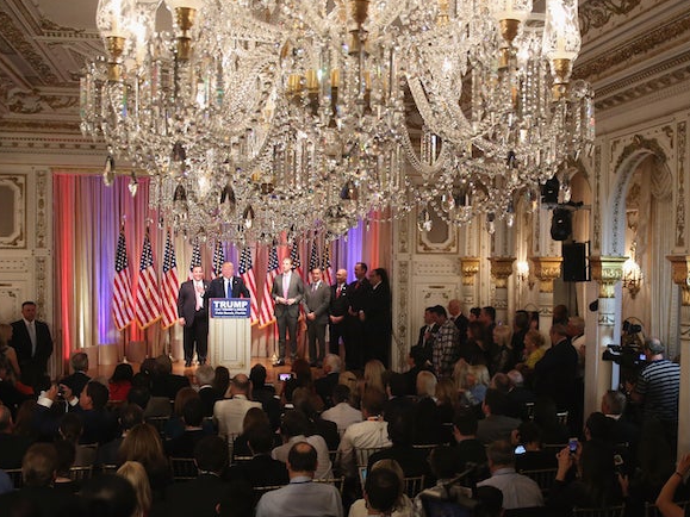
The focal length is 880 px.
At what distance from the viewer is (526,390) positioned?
883 centimetres

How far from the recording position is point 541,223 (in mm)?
13627

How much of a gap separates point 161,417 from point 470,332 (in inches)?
258

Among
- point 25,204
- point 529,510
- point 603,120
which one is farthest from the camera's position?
point 25,204

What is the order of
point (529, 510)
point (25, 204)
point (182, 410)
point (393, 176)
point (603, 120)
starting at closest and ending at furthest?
1. point (529, 510)
2. point (182, 410)
3. point (393, 176)
4. point (603, 120)
5. point (25, 204)

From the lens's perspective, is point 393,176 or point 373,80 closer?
point 373,80

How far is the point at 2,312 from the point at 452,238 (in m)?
7.97

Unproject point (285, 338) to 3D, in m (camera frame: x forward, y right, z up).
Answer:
(15.16, -1.02, -1.39)

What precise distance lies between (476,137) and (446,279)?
30.2 feet

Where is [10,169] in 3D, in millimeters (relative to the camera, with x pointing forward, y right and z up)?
(15146, -5666, 1493)

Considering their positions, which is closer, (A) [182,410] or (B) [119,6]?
(B) [119,6]

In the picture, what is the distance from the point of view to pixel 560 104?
5.95m

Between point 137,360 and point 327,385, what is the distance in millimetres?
7374

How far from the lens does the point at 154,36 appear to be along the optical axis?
20.4ft

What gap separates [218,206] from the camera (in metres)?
13.0

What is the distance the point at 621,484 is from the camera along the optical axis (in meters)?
5.72

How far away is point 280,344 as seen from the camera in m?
15.3

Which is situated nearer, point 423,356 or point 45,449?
point 45,449

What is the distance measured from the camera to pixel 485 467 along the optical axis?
2.91m

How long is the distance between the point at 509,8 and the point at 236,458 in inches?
141

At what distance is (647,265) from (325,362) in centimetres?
616

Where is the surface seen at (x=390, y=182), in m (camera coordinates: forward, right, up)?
(8.89, 0.46, 0.76)

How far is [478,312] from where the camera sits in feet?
46.1
